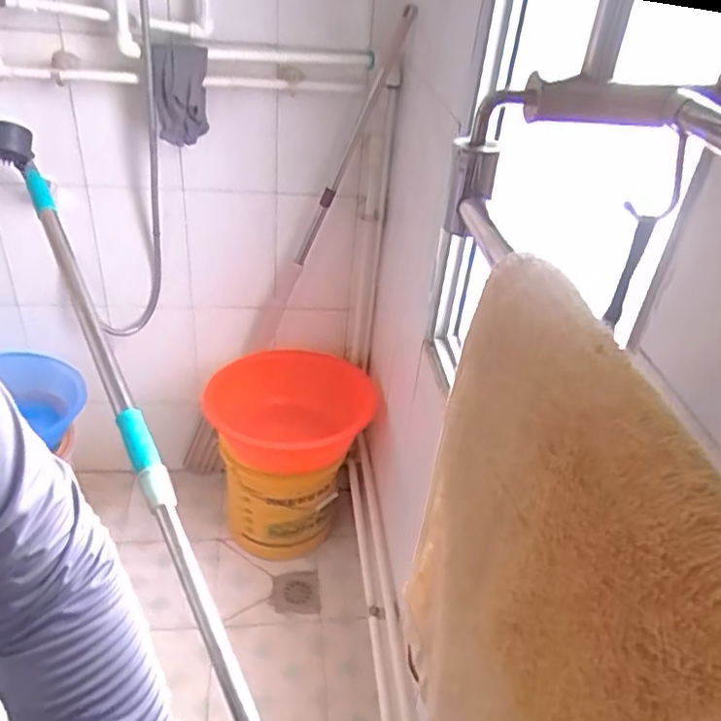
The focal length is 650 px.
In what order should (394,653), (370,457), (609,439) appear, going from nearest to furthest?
(609,439)
(394,653)
(370,457)

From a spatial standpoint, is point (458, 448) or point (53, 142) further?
point (53, 142)

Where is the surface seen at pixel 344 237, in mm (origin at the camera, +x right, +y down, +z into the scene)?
(-35, -268, 1412)

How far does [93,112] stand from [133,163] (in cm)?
11.5

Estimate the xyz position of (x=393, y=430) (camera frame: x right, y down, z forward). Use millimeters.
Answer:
(75, 163, 1497)

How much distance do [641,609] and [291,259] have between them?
1.26m

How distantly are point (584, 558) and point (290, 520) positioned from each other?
4.705 feet

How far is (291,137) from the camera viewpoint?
1.21 metres

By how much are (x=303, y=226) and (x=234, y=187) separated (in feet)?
0.51

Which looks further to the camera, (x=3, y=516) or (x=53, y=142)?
(x=53, y=142)

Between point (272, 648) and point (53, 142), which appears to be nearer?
point (53, 142)

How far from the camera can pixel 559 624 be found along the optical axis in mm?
194

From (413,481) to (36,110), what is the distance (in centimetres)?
108.4

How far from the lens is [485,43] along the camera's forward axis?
2.208 feet

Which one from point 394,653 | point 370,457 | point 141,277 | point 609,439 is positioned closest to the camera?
point 609,439

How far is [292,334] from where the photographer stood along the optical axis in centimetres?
158.8

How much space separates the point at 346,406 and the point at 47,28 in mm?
916

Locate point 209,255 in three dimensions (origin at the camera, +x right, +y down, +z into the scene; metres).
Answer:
(-0.327, -0.228, 1.398)

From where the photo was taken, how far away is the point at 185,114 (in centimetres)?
116.2

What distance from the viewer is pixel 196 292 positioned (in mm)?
1448

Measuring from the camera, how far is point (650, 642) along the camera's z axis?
0.15 m

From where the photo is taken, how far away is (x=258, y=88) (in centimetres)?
114.2

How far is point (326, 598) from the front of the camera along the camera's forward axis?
164.3cm
